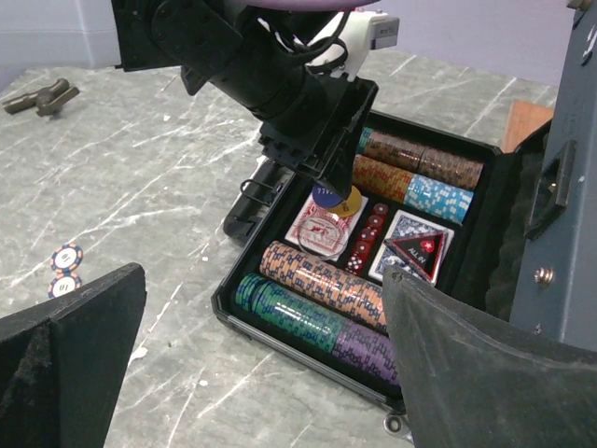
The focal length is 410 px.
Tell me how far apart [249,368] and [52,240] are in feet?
1.032

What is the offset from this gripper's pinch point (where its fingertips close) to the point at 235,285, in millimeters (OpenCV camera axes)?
(-53, 46, 272)

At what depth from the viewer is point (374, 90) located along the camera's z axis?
362 mm

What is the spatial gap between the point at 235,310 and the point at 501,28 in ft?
1.704

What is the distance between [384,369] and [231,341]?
0.163 m

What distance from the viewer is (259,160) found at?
55.9 centimetres

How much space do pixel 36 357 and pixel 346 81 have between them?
1.055 ft

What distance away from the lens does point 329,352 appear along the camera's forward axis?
387 mm

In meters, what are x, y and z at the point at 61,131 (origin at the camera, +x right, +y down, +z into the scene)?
(-0.376, -0.147, 0.615)

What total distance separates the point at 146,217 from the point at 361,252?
0.917 feet

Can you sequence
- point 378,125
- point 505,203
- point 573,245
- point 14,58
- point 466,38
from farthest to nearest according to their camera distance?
1. point 466,38
2. point 378,125
3. point 505,203
4. point 14,58
5. point 573,245

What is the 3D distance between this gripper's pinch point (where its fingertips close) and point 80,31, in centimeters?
16.9

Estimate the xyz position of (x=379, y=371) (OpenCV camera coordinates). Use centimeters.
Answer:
(7.2, 13.3, 37.0)

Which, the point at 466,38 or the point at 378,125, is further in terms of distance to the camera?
the point at 466,38

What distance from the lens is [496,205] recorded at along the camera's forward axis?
433 millimetres

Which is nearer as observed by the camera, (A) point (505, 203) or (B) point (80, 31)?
(B) point (80, 31)

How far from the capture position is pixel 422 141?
0.510m

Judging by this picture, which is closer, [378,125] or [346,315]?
[346,315]

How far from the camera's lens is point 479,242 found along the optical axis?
0.416m

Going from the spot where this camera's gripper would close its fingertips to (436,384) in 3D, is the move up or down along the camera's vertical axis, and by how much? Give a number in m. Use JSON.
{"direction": "down", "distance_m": 0.020}

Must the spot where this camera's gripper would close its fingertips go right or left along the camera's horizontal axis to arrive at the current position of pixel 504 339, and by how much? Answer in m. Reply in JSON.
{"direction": "right", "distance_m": 0.054}

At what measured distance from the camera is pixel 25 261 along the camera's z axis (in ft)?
1.631

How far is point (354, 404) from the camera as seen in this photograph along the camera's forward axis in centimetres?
39.5

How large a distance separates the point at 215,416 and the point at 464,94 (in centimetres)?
53.8

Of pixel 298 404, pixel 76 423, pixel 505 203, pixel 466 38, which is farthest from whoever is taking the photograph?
pixel 466 38

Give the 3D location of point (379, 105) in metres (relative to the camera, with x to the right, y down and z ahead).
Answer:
(0.117, -0.173, 0.599)

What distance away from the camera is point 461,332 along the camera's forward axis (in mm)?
86
